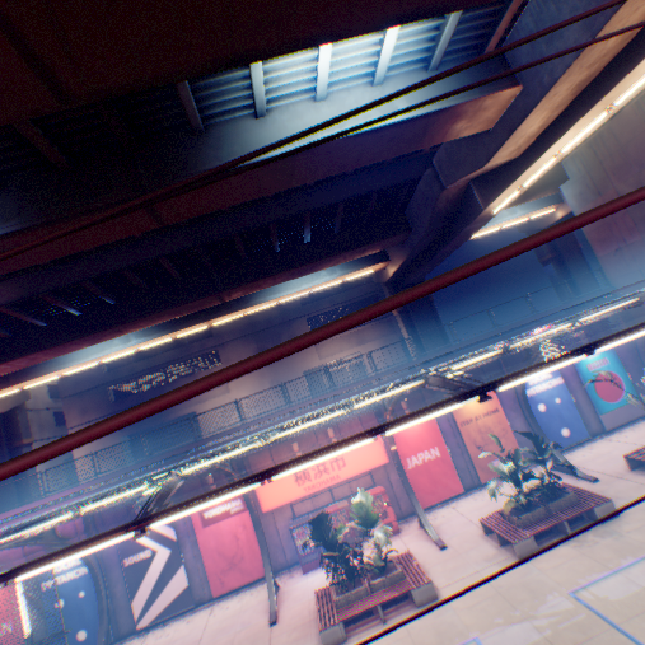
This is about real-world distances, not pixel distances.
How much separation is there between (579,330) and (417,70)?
59.8 feet

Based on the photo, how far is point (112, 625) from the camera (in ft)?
63.2

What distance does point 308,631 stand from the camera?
48.4 feet

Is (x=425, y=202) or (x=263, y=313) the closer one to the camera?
(x=425, y=202)

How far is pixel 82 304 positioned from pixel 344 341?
89.6ft

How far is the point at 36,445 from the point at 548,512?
43024mm

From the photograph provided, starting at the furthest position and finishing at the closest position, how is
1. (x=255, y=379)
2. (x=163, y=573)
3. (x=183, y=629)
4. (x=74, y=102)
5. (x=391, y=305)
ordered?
(x=255, y=379) > (x=163, y=573) > (x=183, y=629) > (x=74, y=102) > (x=391, y=305)

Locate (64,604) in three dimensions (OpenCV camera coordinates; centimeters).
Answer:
(-1170, 1272, 1920)

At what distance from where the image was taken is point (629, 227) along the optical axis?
2145cm

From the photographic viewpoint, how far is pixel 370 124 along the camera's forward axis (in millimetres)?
2992

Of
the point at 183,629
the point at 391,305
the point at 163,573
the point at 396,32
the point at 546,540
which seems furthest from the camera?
the point at 163,573

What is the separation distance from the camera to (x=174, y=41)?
6.46 meters

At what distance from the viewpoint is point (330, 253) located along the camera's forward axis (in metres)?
22.1

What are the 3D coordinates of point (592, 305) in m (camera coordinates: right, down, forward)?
(9.36, -0.62, 14.23)

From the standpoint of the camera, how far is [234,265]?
2166 centimetres

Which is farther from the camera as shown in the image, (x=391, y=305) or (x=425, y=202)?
(x=425, y=202)

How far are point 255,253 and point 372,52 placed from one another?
12855 mm

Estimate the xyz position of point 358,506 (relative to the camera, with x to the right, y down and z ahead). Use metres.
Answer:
(1.33, 6.85, 15.74)

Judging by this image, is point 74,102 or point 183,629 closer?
point 74,102

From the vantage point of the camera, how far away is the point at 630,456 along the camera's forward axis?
17.4m

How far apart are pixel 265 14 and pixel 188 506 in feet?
28.6

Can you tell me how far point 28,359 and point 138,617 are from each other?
13351 mm

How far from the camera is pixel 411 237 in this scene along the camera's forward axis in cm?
2317
